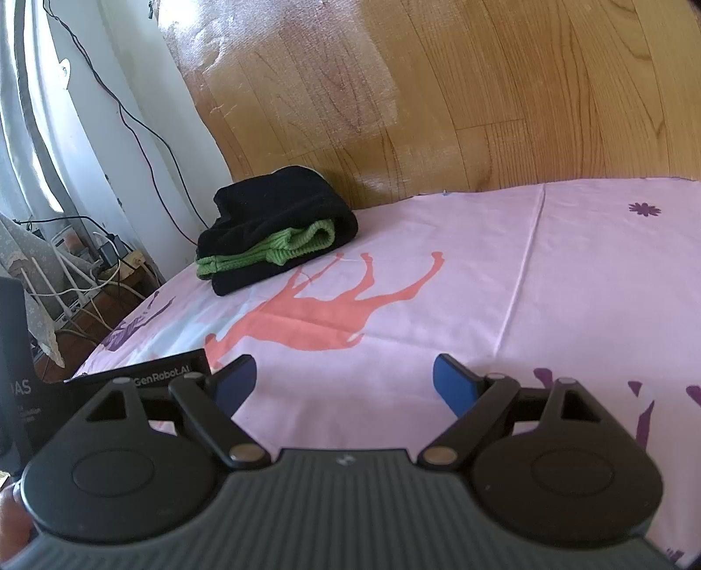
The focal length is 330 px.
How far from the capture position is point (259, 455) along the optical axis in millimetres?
56

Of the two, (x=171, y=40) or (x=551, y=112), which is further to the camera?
(x=171, y=40)

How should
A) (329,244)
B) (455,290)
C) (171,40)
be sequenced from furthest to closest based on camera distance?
1. (171,40)
2. (329,244)
3. (455,290)

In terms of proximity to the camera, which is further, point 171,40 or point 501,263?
point 171,40

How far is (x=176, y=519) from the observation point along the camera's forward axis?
0.037 m

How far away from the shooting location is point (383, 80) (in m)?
0.303

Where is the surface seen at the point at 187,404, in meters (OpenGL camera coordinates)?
(-0.040, -0.029, -0.071)

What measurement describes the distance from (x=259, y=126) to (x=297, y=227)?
0.228 metres

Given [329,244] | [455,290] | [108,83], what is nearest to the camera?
[455,290]

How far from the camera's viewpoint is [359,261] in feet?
0.947

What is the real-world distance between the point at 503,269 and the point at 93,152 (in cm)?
71.4

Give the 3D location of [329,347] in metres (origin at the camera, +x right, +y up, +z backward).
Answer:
(-0.012, -0.038, -0.205)

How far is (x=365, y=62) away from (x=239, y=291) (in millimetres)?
284

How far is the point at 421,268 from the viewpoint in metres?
0.244

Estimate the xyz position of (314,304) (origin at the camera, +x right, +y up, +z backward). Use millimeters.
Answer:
(-26, -13, -253)

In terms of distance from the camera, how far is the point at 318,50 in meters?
0.307

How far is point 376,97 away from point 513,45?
0.164m

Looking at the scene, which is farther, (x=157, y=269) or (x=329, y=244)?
(x=157, y=269)

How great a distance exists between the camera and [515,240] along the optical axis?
227 millimetres

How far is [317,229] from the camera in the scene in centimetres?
29.2

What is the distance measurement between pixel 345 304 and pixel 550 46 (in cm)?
30.4

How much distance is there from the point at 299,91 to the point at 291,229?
20.6 centimetres

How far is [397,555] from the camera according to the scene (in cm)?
3.4
